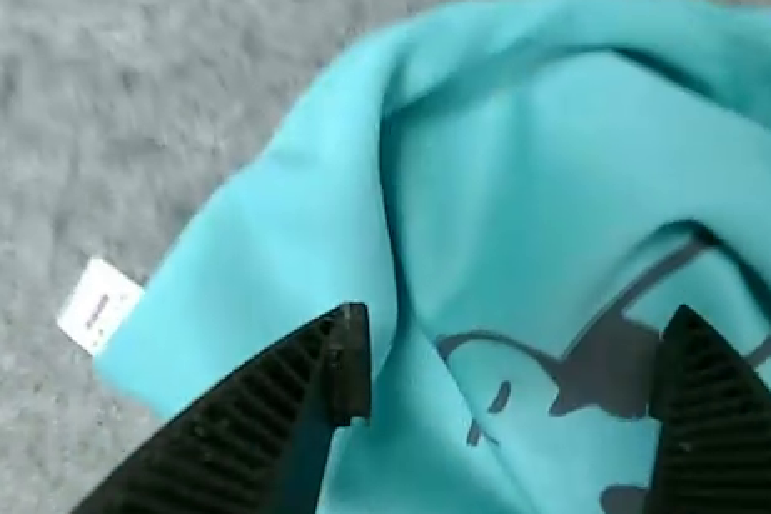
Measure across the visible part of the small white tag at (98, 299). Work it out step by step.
Real size ≈ 1.7 cm
Endpoints: (70, 337), (119, 272)
Size in pixels = √((119 − 70)² + (337 − 272)²) = 81 px
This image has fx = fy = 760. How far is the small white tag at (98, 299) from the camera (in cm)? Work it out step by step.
Depth = focal length × real size ÷ size in pixels = 760 × 1.7 ÷ 81 = 16.0 cm
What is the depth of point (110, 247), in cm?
15.4
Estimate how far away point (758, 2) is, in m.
0.151
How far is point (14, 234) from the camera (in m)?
0.153
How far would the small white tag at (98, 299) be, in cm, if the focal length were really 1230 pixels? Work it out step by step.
Depth = focal length × real size ÷ size in pixels = 1230 × 1.7 ÷ 81 = 25.8 cm
